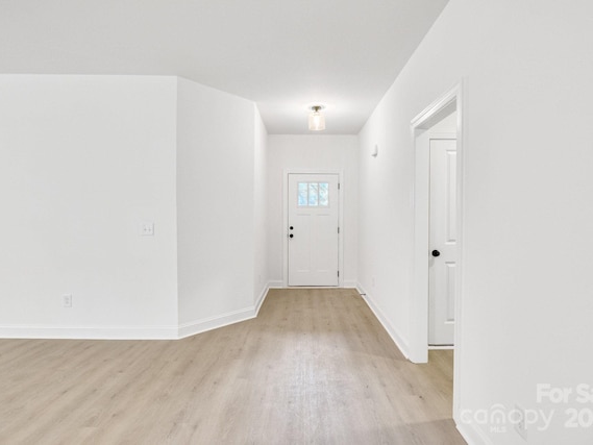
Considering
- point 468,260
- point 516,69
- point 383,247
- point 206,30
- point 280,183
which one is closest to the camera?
point 516,69

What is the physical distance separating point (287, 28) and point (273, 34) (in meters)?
0.14

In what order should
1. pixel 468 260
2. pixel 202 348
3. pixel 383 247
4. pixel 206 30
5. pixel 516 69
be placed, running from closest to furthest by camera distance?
pixel 516 69, pixel 468 260, pixel 206 30, pixel 202 348, pixel 383 247

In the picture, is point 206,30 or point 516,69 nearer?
point 516,69

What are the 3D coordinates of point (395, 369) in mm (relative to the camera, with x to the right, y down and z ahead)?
(786, 1162, 2808)

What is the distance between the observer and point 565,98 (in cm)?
120

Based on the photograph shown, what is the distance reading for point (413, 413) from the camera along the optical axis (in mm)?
2189

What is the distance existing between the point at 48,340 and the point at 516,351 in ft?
13.0

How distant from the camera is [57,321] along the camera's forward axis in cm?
364

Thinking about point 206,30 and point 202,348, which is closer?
point 206,30

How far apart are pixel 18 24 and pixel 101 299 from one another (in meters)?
2.38

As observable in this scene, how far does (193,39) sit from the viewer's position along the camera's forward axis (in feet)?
9.20

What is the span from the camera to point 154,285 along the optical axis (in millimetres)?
3598

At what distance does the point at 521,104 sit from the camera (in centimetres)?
145

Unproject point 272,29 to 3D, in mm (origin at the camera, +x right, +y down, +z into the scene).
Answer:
(-171, -1401, 2617)

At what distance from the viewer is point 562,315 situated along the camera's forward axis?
1.22 meters

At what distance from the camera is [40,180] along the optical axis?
142 inches

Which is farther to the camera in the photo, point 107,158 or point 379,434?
point 107,158

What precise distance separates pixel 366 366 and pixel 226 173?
2475mm

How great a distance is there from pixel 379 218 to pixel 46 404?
3.44 meters

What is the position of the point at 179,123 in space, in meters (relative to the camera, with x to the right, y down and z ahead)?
(-1.15, -0.98, 3.59)

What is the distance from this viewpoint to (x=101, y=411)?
89.8 inches

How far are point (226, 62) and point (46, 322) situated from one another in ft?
10.0
